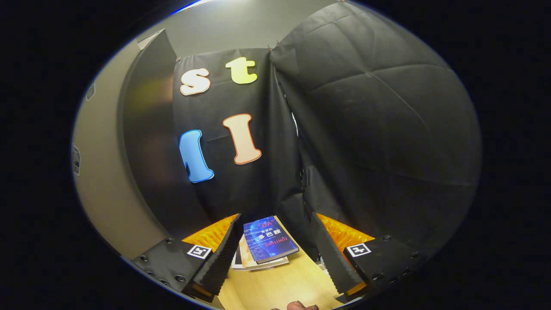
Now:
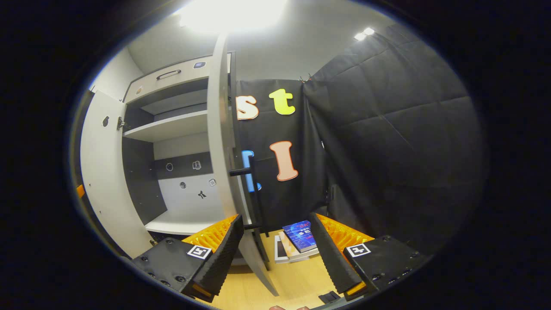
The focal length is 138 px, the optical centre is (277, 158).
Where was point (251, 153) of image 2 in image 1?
[199, 133]
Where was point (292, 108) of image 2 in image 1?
[253, 76]
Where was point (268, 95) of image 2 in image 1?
[225, 65]
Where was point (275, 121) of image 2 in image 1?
[231, 92]
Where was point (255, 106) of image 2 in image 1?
[206, 78]
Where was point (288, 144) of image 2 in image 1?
[247, 117]
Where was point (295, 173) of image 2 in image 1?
[258, 153]
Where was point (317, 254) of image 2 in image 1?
[288, 262]
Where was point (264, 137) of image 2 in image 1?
[217, 113]
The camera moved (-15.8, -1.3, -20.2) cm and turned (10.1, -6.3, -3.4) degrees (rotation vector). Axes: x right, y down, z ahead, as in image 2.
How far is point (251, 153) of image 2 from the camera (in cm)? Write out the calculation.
Same point in image 1: (199, 133)
Lens distortion: too large to triangulate
Estimated depth ≈ 89.8 cm
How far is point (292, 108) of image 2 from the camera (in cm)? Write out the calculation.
Same point in image 1: (253, 76)
Lens distortion: too large to triangulate
Estimated depth ≈ 107.9 cm
